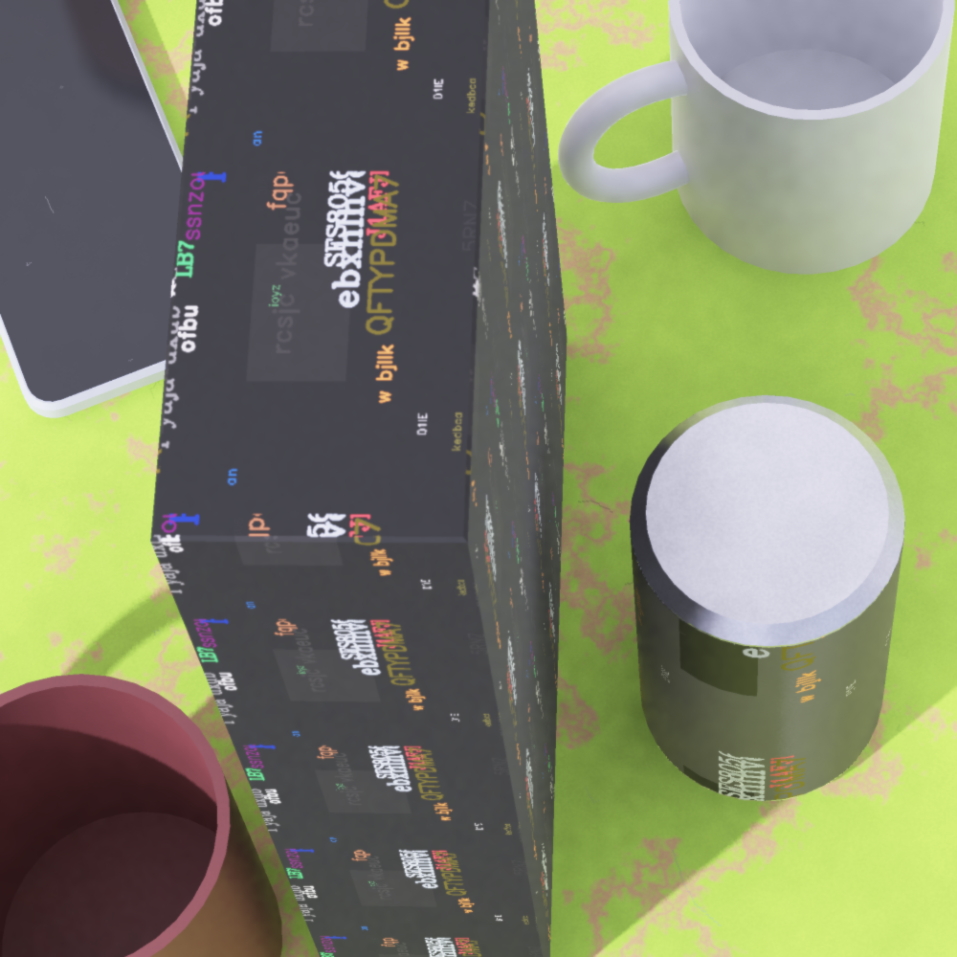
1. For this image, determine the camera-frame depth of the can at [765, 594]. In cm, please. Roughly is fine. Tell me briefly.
Approximately 76 cm.
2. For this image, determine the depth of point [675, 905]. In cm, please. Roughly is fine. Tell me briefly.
Approximately 85 cm.
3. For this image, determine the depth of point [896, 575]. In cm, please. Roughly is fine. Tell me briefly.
Approximately 77 cm.
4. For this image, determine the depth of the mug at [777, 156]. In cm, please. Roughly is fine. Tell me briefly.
Approximately 87 cm.
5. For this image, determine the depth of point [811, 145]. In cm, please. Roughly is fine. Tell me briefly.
Approximately 86 cm.
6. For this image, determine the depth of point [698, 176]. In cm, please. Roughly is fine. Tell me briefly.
Approximately 91 cm.
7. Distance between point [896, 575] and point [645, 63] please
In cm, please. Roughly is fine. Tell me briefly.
About 25 cm, straight-line.
